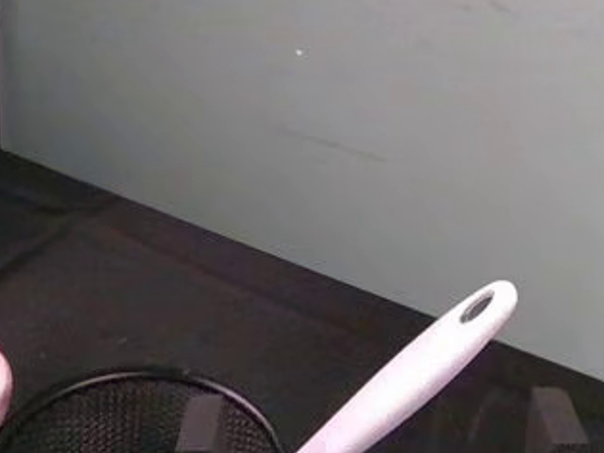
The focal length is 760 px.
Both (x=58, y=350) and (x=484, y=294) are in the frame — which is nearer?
(x=484, y=294)

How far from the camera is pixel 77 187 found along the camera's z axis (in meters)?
0.544

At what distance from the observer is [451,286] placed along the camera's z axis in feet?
2.700

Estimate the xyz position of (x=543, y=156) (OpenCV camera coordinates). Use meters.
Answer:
(0.233, -0.068, 0.718)

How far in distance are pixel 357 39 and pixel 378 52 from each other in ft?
0.084

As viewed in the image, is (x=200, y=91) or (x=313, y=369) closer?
(x=313, y=369)

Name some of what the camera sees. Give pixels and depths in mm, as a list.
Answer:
- spoon [374,407]: 197 mm

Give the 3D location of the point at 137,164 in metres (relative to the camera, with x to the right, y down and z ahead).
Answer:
(-0.204, -0.078, 0.940)

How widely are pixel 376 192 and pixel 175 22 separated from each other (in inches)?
11.55

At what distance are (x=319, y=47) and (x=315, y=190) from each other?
16.4cm

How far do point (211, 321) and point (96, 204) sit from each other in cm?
14.3

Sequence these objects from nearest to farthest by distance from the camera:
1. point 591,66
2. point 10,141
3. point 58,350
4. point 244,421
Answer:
point 244,421, point 58,350, point 591,66, point 10,141

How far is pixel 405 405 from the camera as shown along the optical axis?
0.633 feet

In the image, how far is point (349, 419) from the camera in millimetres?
202

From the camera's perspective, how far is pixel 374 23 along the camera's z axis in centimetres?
73.1

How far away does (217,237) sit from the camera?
0.514 meters

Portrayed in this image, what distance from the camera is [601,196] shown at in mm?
712

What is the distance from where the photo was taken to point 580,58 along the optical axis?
664 millimetres
